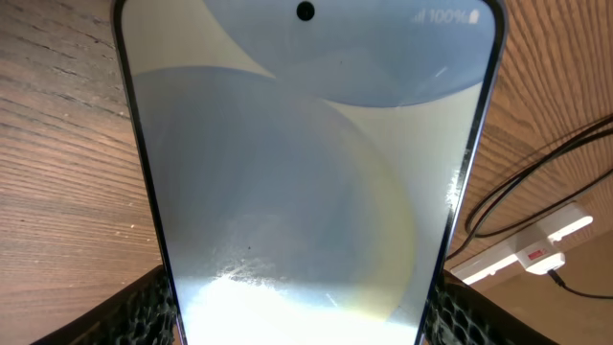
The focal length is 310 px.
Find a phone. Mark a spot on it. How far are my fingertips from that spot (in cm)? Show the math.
Where the fingertips would meet: pixel (304, 283), depth ≈ 9.5 cm
Phone: pixel (309, 101), depth ≈ 6.5 cm
Ahead = object depth - fingertip depth = 6.5 - 9.5 = -3.0 cm
Right of the fingertips ≈ 0.1 cm
Down from the fingertips ≈ -4.9 cm
Straight-line distance = √(ahead² + right² + down²) = √((-3.0)² + 0.1² + (-4.9)²) = 5.7 cm
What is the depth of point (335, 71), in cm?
6.2
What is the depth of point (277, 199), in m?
0.074
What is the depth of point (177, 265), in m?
0.083
